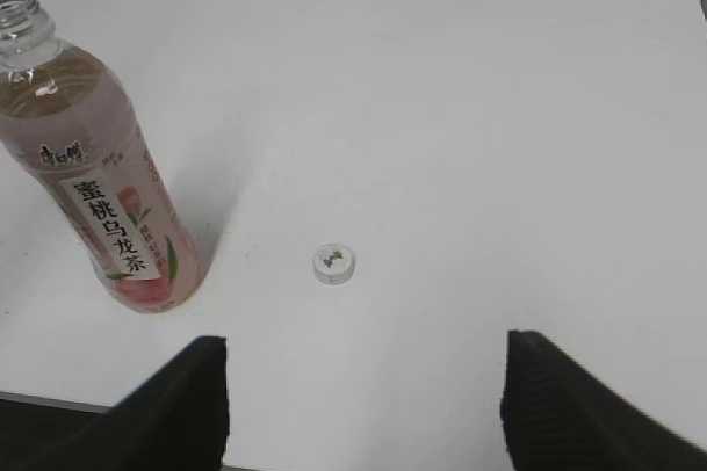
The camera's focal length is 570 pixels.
gripper pushed 30 centimeters where it points... still short of the bottle at (122,209)? No.
how far is the bottle at (122,209) off the gripper centerline, left or right? 12.9 centimeters to the left.
